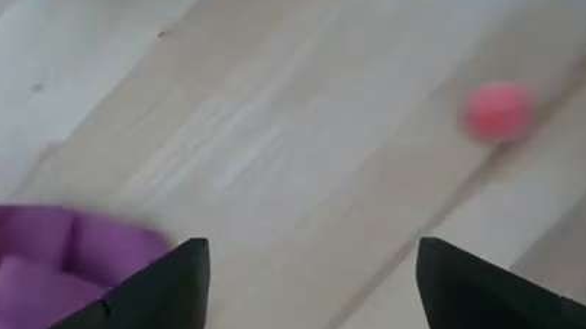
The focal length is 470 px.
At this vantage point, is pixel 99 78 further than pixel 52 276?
Yes

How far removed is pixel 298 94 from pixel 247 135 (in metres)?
0.037

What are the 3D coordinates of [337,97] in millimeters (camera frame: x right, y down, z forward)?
(25, -38, 270)

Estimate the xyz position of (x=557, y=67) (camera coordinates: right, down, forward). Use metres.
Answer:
(0.144, -0.053, 0.261)

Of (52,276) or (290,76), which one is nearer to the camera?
(52,276)

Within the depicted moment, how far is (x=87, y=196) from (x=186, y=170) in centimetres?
6.3

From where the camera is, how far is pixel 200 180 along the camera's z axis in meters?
0.271

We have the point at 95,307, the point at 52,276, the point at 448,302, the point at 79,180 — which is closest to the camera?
the point at 95,307

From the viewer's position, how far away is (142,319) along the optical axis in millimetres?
66

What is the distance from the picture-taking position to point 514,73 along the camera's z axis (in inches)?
10.34

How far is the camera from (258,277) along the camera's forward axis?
26.0 centimetres

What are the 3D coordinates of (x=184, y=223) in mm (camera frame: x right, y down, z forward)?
(-62, 34, 268)

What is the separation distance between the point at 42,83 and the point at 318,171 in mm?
181

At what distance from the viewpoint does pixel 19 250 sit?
9.07 inches

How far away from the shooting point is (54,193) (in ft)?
0.912

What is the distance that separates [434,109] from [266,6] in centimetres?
11.5

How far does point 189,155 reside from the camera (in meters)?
0.273

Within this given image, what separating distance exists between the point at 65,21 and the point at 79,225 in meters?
0.132

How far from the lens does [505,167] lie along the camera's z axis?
25.6cm

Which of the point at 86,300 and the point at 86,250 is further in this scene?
the point at 86,250

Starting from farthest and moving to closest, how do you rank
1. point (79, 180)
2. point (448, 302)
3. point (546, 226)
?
point (79, 180), point (546, 226), point (448, 302)

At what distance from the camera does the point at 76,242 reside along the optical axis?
25.5 cm
